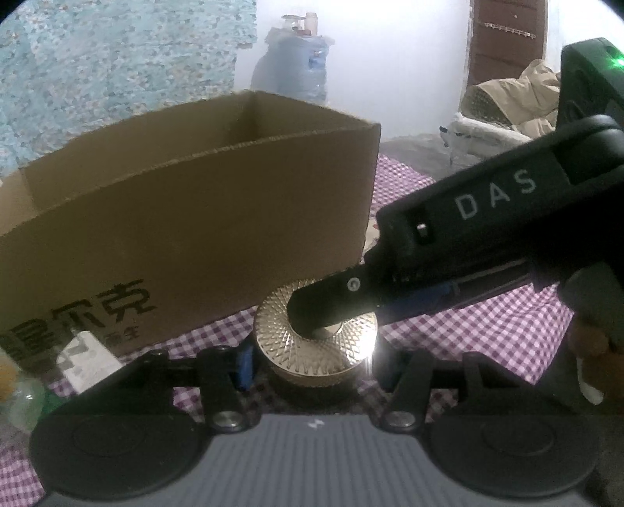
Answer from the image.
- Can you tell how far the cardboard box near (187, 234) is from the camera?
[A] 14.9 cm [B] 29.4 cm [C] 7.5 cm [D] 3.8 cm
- A
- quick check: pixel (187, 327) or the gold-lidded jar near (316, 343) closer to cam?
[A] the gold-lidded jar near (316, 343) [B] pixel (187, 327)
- A
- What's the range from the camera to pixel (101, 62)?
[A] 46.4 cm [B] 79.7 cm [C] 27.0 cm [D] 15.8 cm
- B
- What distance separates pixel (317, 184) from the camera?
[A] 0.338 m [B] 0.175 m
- B
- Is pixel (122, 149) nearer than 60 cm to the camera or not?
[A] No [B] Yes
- B
